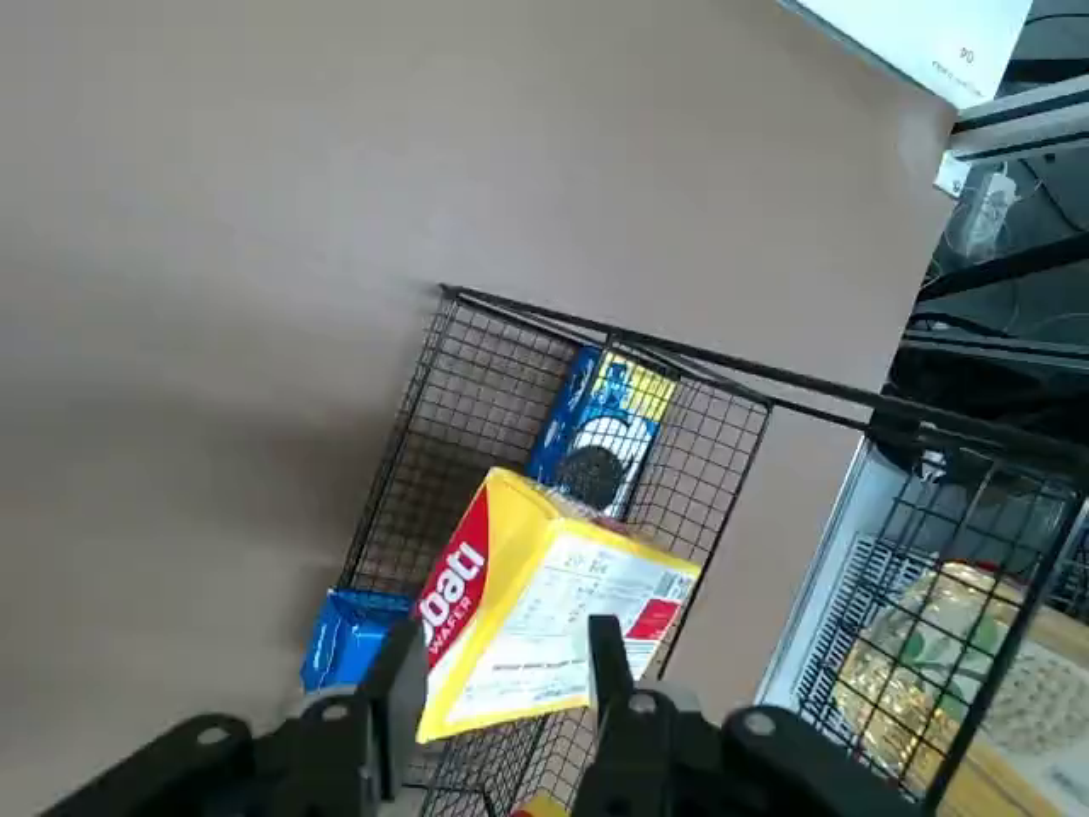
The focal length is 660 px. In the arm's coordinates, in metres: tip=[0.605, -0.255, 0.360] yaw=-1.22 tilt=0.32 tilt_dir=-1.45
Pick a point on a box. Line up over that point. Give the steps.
Box: at (603, 424)
Going straight down, the gripper lands at: (388, 403)
Offset right in the picture ≈ 0.141 m
Offset up in the picture ≈ -0.013 m
Picture right, in the arm's axes = (cos(yaw), sin(yaw)) = (cos(-1.22), sin(-1.22)) = (0.344, -0.939)
Picture up, in the arm's axes = (-sin(yaw), cos(yaw)) = (0.939, 0.344)
Move = offset right * picture right + offset up * picture up = 0.141 * (0.344, -0.939) + (-0.013) * (0.939, 0.344) = (0.036, -0.137) m
Goal = tip + move = (0.605, -0.255) + (0.036, -0.137) = (0.641, -0.392) m
Distance to move = sqrt(0.036^2 + (-0.137)^2) = 0.142 m
Lined up before moving (within 0.02 m)? 0.142 >= 0.02, so no
